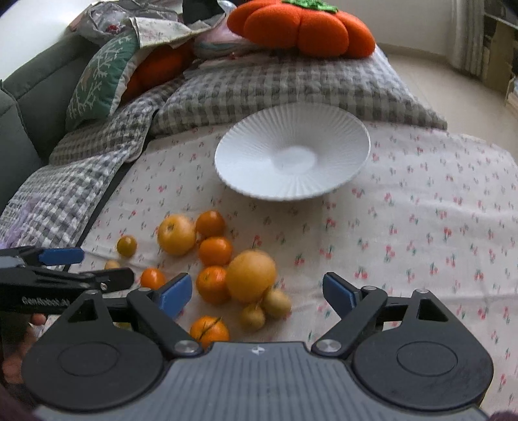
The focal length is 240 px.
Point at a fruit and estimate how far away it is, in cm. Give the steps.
Pixel: (252, 272)
Edges: (231, 296), (267, 255)
Size in pixels = √((267 - 231)² + (296 - 255)²) = 55 px
Physical size ≈ 5.2 cm
Distance = focal length × physical size / size in pixels = 240 × 5.2 / 55 = 22.7 cm
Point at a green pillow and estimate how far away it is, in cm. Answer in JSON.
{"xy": [99, 89], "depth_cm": 44.6}
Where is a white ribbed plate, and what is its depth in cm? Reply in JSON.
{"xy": [295, 151], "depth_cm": 34.7}
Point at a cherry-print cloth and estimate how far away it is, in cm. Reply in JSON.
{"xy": [429, 215], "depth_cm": 24.4}
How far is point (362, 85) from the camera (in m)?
0.35
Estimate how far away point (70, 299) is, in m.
0.11
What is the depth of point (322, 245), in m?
0.26
